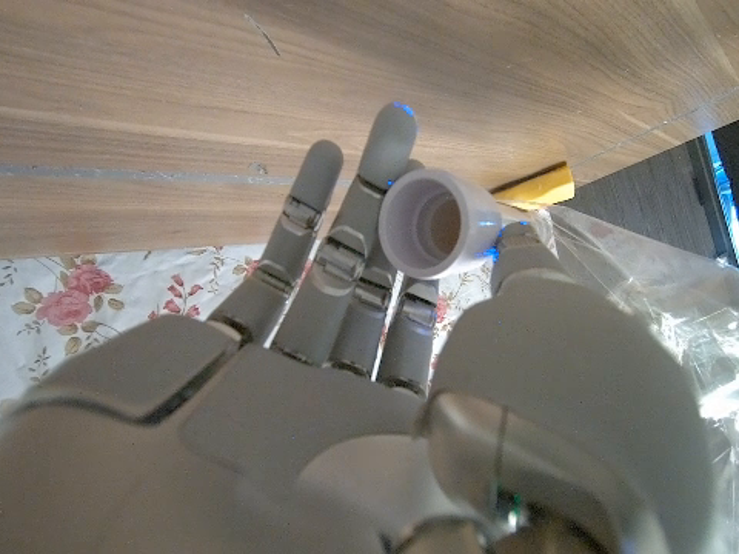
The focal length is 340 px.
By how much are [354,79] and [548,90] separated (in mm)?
229

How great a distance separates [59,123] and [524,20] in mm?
360

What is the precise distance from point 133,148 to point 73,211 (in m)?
0.15

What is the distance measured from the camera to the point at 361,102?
0.32 m

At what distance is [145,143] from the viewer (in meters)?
0.31

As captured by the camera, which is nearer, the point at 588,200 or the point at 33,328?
the point at 33,328

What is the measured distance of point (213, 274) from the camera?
25.33 inches

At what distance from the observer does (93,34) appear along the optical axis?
20.3cm

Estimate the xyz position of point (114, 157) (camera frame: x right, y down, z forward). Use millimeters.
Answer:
(-227, -98, 313)

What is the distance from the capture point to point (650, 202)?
5.667 feet

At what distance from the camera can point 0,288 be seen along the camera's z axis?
1.595 feet

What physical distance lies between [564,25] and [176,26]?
291 millimetres

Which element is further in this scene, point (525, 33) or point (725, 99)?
point (725, 99)

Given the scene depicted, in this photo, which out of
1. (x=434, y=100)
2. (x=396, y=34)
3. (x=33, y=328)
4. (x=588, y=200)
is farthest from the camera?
(x=588, y=200)

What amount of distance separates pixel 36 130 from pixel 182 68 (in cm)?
12.5

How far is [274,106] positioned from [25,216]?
1.003ft

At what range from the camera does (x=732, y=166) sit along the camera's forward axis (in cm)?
145.8

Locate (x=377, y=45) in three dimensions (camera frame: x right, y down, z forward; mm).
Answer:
(7, -159, 260)

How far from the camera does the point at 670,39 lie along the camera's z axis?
34.1 cm

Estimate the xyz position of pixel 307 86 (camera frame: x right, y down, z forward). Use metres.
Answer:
(-0.051, -0.143, 0.286)

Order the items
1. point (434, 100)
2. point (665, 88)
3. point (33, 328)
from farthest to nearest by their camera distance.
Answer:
point (33, 328)
point (665, 88)
point (434, 100)

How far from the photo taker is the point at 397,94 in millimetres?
323

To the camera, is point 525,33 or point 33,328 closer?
point 525,33
